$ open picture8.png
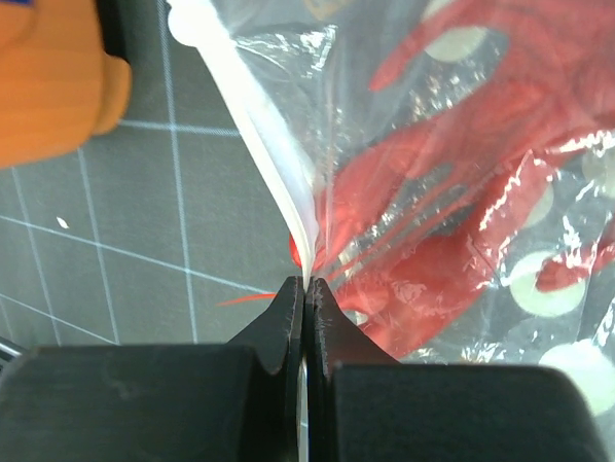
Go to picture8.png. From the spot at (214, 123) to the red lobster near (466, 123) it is 15.2 centimeters.
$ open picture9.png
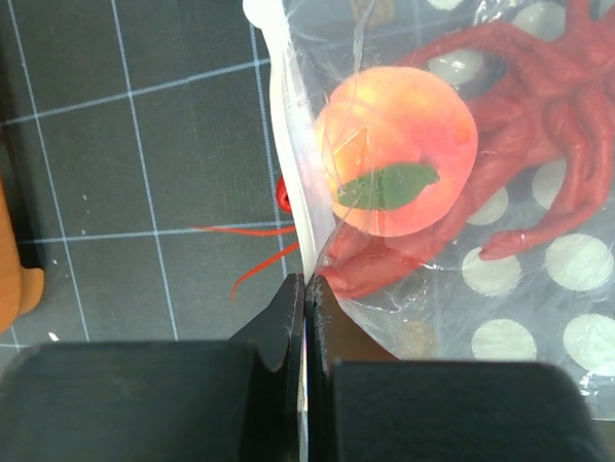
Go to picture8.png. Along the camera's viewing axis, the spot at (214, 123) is 25.6 centimeters out.
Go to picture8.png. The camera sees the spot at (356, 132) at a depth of 19.8 centimeters.
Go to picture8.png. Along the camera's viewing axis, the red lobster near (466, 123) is 17.7 centimeters out.
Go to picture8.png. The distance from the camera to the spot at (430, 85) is 18.0 centimeters.
